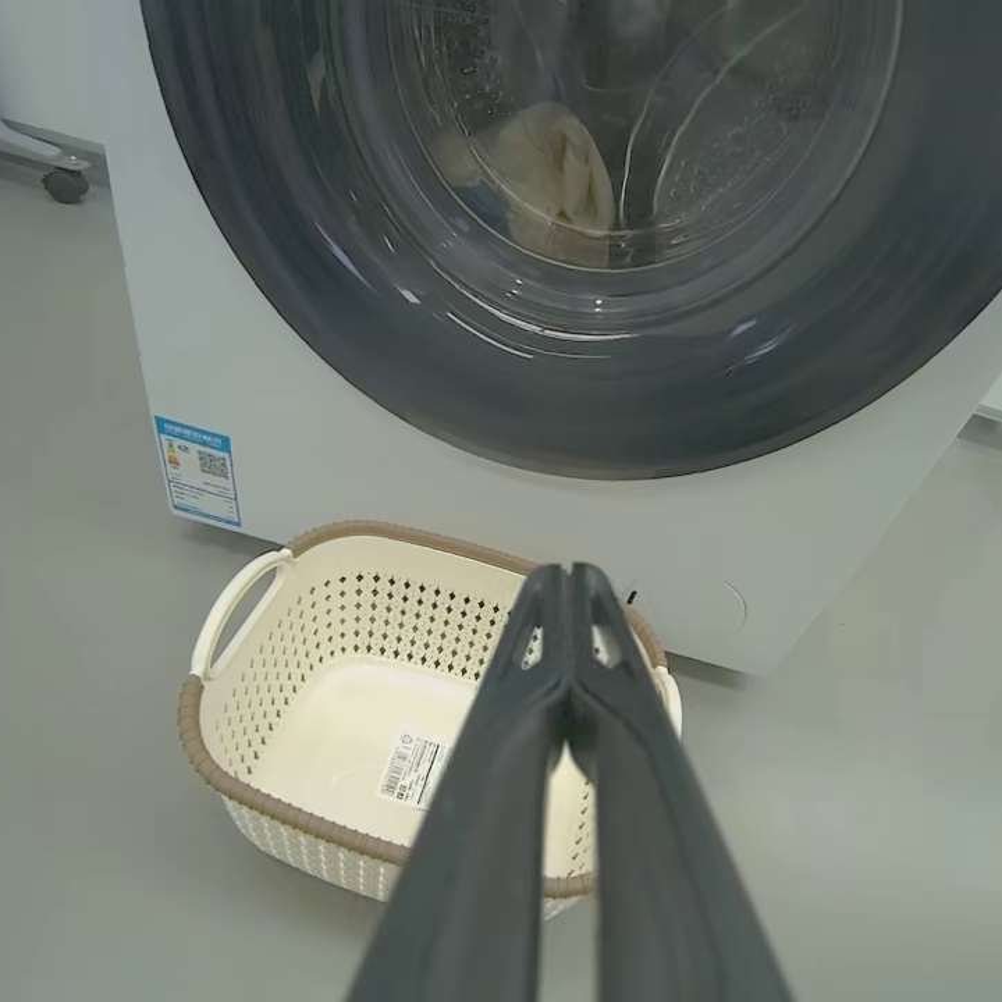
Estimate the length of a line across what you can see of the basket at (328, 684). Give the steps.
Physical size ≈ 22.7 cm
Edge pixels: (259, 847), (397, 526)
Size in pixels = √((397 - 259)² + (847 - 526)²) = 349 px
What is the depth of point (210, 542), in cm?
64.5
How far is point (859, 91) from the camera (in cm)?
34.8
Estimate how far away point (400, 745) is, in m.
0.533
